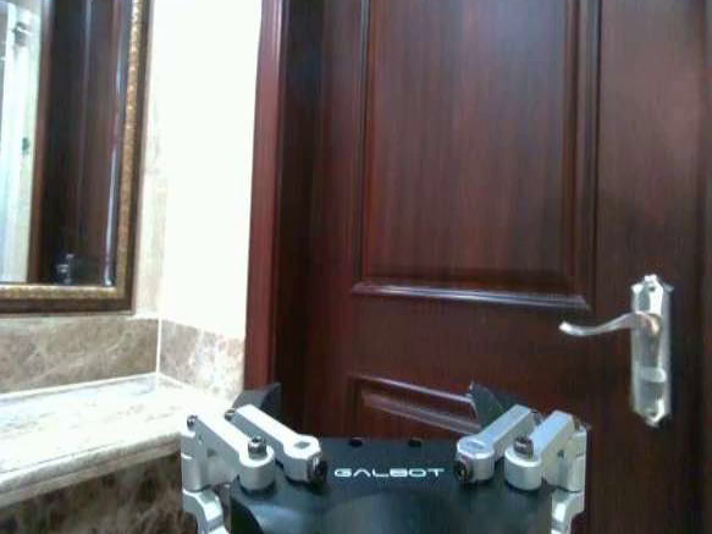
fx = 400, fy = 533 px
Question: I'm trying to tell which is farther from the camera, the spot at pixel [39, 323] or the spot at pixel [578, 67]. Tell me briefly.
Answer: The more distant is the spot at pixel [39, 323].

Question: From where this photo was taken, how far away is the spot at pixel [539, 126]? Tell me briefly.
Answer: It's 64.2 cm away.

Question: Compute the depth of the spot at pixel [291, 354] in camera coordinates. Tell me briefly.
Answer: 85.7 cm from the camera.

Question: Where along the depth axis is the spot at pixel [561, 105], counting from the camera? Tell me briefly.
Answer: About 62.4 cm.

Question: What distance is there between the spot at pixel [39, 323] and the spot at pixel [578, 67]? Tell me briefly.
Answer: About 110.0 cm, straight-line.

